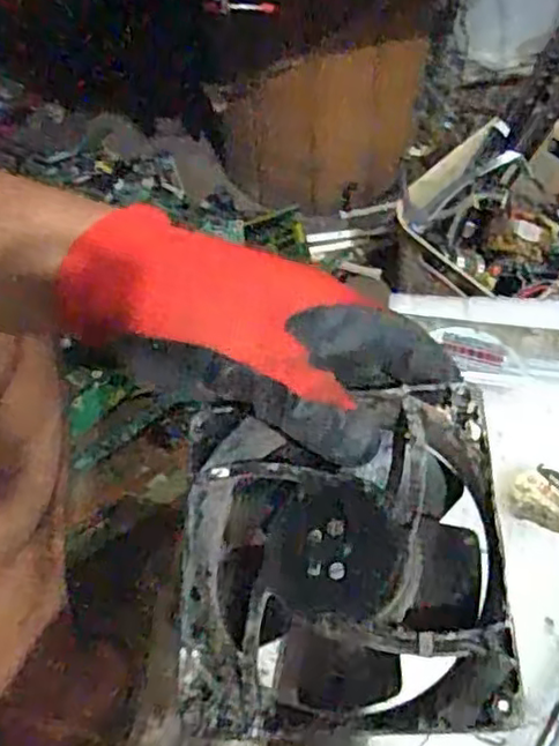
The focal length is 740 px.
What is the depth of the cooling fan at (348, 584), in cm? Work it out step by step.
Opposite edges: (407, 393), (407, 735)
Real span: about 13.0 cm
Apparent span = 735 - 393 = 342 px
Distance = focal length * real span / apparent span = 740 * 13.0 / 342 = 28.1 cm
